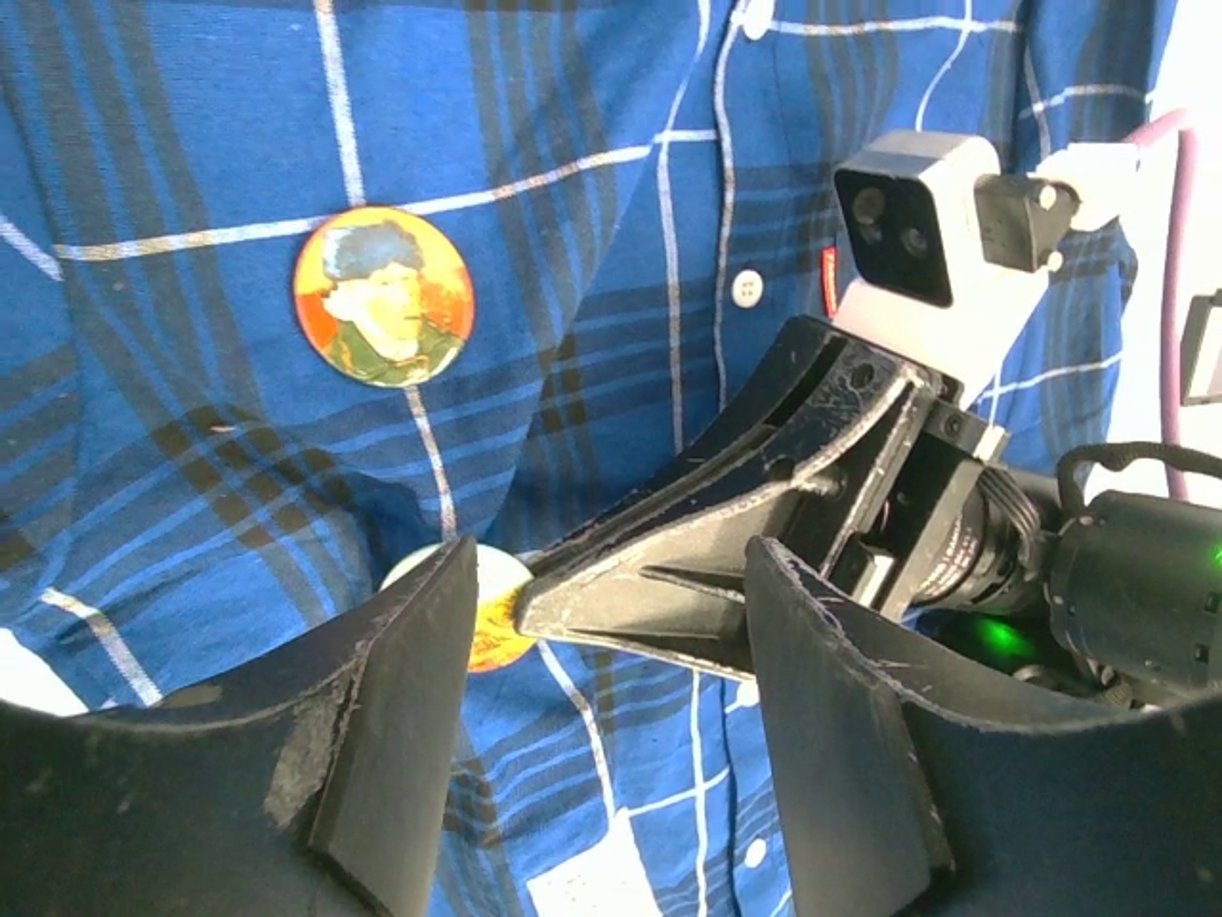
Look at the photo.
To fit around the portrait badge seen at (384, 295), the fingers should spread 4.3 centimetres.
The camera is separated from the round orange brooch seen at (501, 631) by 19.4 centimetres.
